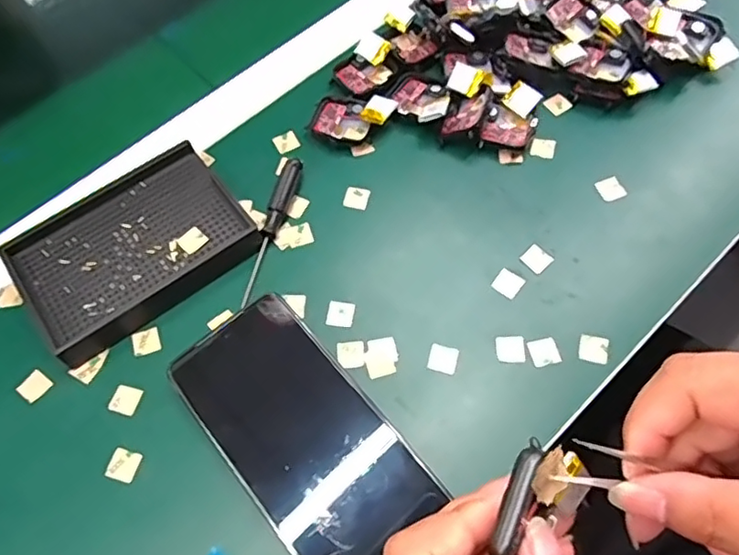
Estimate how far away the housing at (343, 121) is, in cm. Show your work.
Edges: (309, 124), (370, 124)
Real size parallel to the image plane ≈ 4.3 cm
Apparent size = 370 - 309 = 61 px
Focal length ≈ 590 px
Distance from the camera = focal length × real size / apparent size = 590 × 4.3 / 61 = 41.6 cm
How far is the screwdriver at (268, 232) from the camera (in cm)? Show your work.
Edges: (297, 158), (241, 309)
Real size parallel to the image plane ≈ 10.3 cm
Apparent size = √((297 - 241)² + (309 - 158)²) = 161 px
Distance from the camera = focal length × real size / apparent size = 590 × 10.3 / 161 = 37.7 cm
